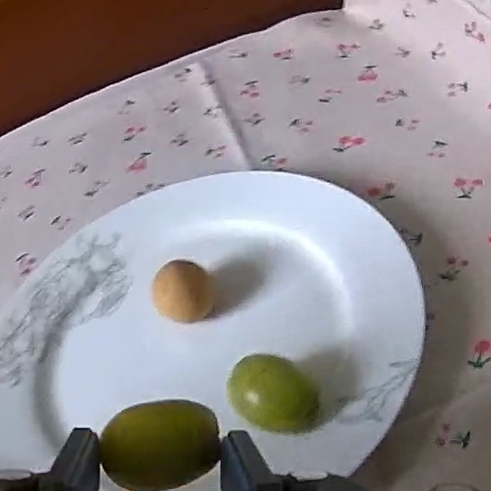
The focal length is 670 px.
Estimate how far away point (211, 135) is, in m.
0.393
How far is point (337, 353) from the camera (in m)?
0.253
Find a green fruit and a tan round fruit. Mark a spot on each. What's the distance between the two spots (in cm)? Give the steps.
Green fruit: pixel (153, 444), depth ≈ 13.7 cm
Tan round fruit: pixel (182, 290), depth ≈ 28.3 cm
Gap across the image ≈ 3.4 cm
Depth gap = 28.3 - 13.7 = 14.6 cm
Straight-line distance = √(gap across the image² + depth gap²) = √(3.4² + 14.6²) = 15.0 cm
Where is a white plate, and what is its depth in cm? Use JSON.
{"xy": [317, 282], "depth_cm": 28.3}
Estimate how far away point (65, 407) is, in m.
0.291
